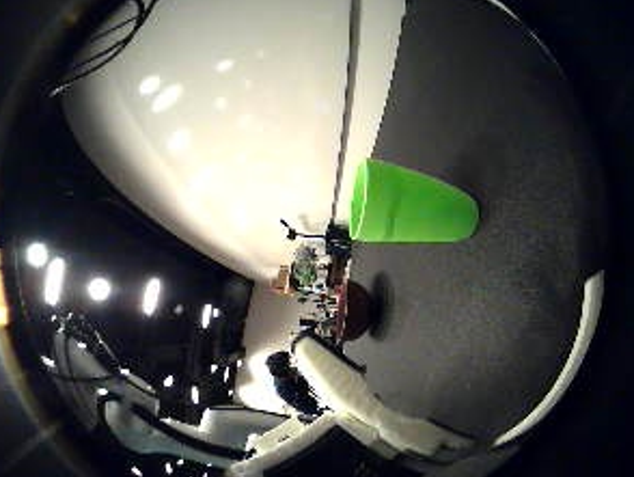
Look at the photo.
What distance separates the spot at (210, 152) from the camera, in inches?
Close to 32.0 in.
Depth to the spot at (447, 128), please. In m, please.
Its depth is about 0.171 m.
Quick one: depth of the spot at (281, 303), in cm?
That's 624.4 cm.
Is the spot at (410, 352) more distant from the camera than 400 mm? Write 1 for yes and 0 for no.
0
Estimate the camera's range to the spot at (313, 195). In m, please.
1.091 m, roughly.
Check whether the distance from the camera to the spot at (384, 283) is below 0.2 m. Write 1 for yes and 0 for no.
0
